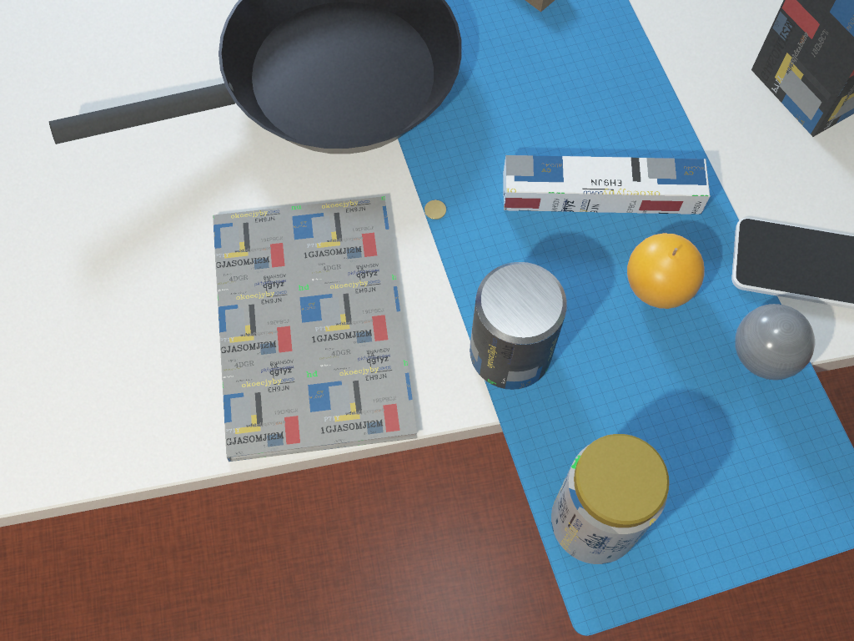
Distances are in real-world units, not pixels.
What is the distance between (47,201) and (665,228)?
0.59 m

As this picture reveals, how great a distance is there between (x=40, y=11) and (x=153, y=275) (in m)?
0.35

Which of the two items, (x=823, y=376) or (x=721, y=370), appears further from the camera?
(x=823, y=376)

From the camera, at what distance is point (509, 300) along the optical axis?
84.0 centimetres

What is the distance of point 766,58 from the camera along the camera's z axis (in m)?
1.05

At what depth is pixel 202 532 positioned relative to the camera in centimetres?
148.4

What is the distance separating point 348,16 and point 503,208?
0.28 meters

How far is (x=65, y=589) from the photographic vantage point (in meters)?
1.45

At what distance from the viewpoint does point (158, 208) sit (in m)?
1.00

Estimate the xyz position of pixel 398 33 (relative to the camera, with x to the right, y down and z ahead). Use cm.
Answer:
(-3.0, -29.9, 108.5)

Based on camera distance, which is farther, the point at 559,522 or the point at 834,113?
the point at 834,113

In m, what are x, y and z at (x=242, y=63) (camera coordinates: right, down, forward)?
(-0.186, -0.259, 1.049)

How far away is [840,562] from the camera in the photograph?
4.846 ft

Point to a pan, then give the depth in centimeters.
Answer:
[315,73], 106.2 centimeters

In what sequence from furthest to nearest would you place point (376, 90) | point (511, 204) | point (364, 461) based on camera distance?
point (364, 461), point (376, 90), point (511, 204)

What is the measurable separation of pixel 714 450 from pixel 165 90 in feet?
2.10

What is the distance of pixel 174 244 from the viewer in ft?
3.23

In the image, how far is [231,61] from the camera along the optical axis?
103.3cm

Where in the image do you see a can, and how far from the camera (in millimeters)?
(516, 325), 831 millimeters
